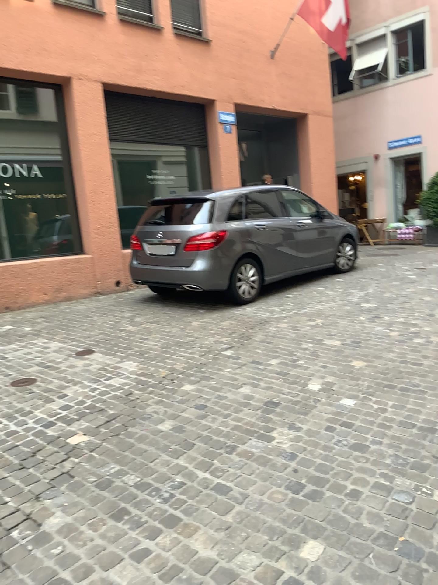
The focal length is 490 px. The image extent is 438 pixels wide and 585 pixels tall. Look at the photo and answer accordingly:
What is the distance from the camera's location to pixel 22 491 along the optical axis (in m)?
2.45

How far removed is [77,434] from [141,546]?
3.65 ft

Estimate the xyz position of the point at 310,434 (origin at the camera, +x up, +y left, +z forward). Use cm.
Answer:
(-86, -54, 284)

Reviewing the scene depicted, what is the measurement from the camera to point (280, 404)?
3254 millimetres

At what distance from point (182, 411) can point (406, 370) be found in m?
1.75

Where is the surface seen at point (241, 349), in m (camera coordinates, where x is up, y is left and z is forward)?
(-0.58, -0.22, 4.47)

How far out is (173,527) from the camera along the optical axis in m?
2.12

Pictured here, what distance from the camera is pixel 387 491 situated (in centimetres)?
227

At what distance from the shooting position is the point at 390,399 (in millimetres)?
3209

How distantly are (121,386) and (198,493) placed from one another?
154 centimetres

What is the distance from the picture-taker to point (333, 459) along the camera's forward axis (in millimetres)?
2564

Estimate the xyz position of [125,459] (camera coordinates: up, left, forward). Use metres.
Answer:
(-0.96, 0.51, 2.68)

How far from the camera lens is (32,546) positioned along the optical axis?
2.06 m

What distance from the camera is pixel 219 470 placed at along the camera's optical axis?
2.53 meters

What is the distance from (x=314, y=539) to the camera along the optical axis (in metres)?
2.00

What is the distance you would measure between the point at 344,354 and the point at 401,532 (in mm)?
2210
